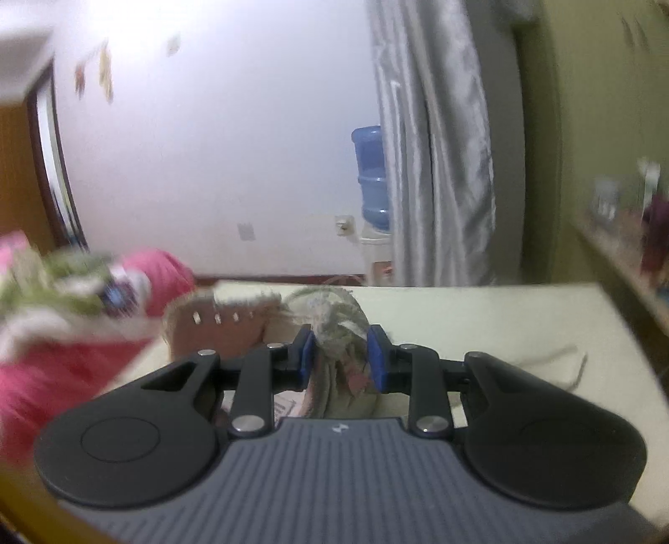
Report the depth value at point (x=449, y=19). about 50.3 centimeters
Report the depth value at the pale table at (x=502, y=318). about 30.6 centimeters
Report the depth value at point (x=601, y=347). about 22.3 centimeters
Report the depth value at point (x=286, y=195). about 144.3 centimeters
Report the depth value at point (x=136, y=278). about 74.0 centimeters
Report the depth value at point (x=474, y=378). about 7.4 centimeters
